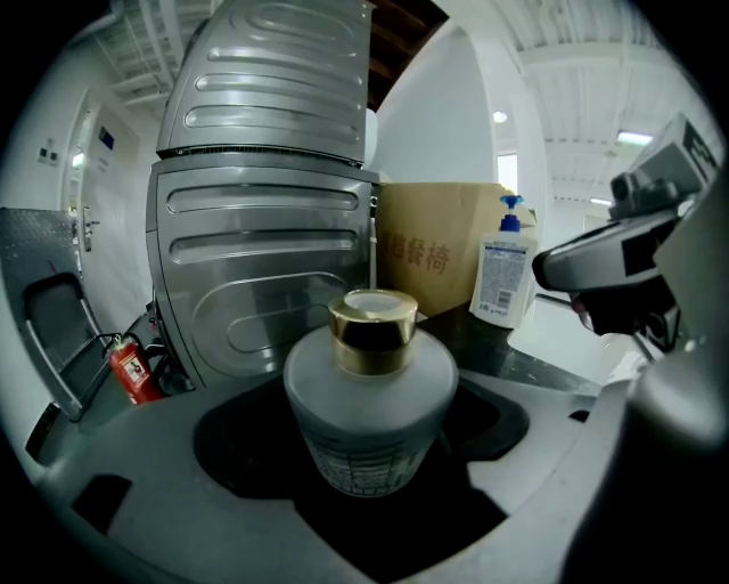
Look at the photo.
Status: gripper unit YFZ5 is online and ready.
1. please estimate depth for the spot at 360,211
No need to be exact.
41 centimeters
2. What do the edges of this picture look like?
Dark and curved, like a fisheye view
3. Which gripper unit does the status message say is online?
The gripper unit that is online is YFZ5.
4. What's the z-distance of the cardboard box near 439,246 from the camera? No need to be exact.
48 centimeters
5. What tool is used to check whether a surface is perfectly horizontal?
A spirit level
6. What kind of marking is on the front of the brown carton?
Reddish Chinese characters
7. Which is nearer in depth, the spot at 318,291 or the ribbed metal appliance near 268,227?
The ribbed metal appliance near 268,227
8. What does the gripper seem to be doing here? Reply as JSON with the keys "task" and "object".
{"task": "holding or approaching an object", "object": "frosted bottle with a gold-coloured collar"}
